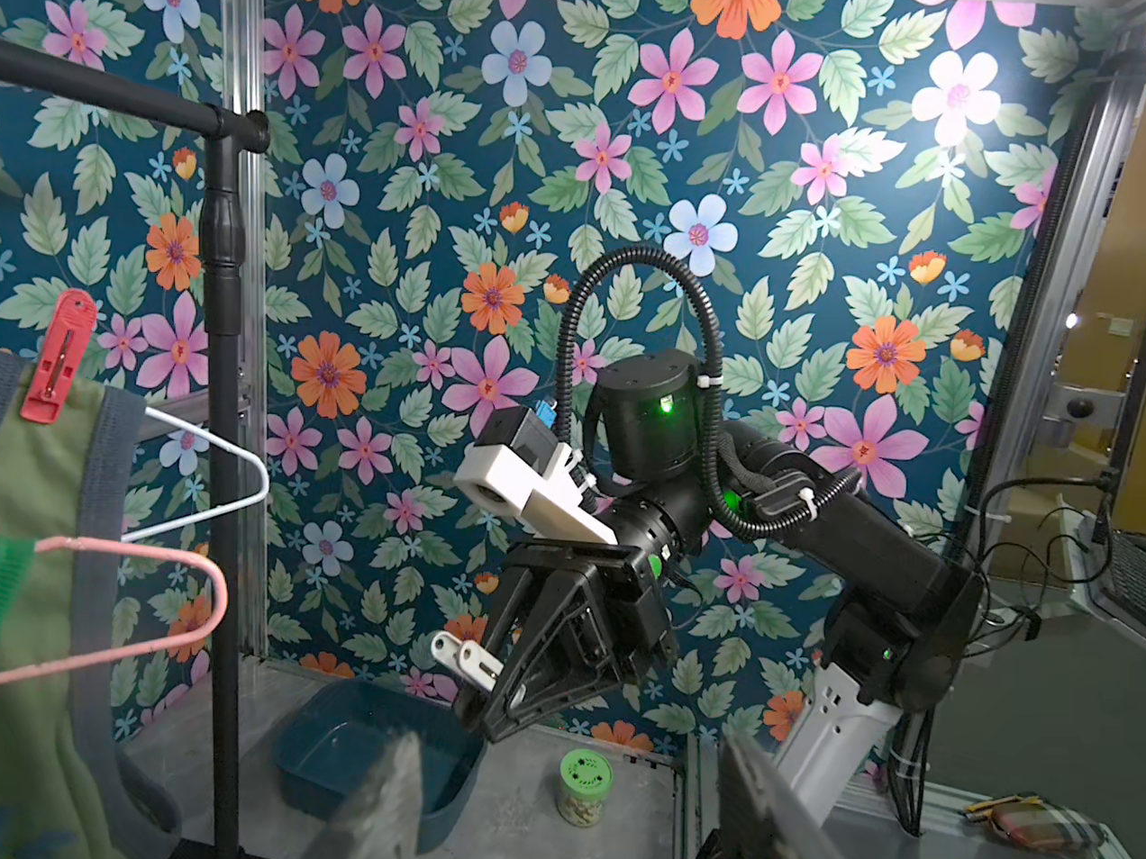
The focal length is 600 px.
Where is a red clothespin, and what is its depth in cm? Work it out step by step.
Location: (77, 311)
Edges: (40, 423), (83, 291)
Size in pixels = sqrt((83 - 40)^2 + (423 - 291)^2) = 139 px
True size: about 5.9 cm
Distance = focal length * true size / size in pixels = 600 * 5.9 / 139 = 25.5 cm
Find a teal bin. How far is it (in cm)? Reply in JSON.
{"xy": [334, 738], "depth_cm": 82.6}
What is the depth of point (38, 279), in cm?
59.8
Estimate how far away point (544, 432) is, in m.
0.31
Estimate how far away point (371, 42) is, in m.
0.77
